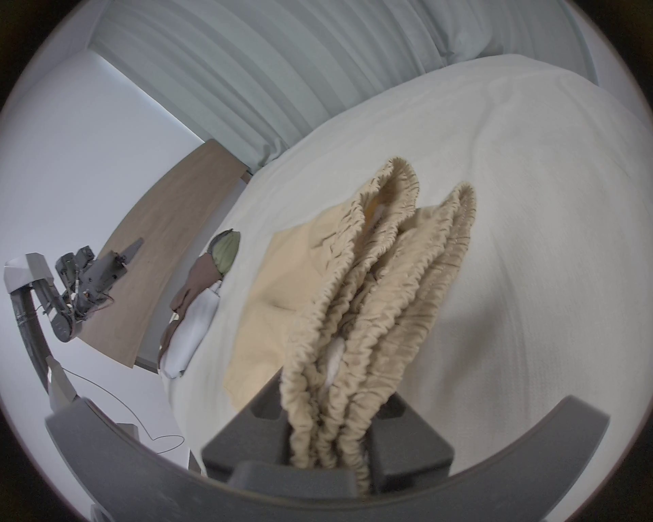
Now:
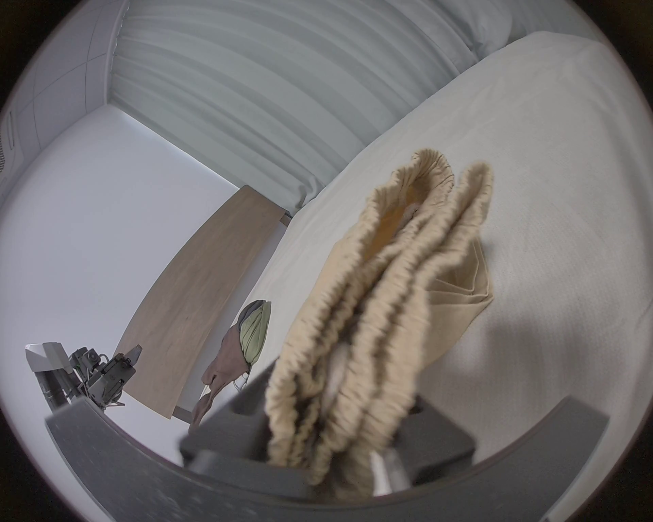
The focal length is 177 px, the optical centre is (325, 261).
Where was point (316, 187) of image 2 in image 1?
[279, 148]
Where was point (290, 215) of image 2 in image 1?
[251, 173]
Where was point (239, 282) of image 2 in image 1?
[200, 229]
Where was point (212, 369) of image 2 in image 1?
[182, 292]
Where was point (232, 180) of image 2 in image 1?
[199, 133]
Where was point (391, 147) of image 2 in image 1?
[351, 119]
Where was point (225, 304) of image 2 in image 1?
[186, 249]
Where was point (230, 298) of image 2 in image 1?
[190, 244]
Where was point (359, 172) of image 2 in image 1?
[322, 136]
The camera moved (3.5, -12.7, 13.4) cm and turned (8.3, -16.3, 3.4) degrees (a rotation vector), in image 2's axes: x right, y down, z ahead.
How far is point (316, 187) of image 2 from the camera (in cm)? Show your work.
In image 1: (279, 148)
Lens distortion: too large to triangulate
Estimated depth ≈ 113.0 cm
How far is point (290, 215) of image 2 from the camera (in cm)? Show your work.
In image 1: (251, 173)
Lens distortion: too large to triangulate
Estimated depth ≈ 134.6 cm
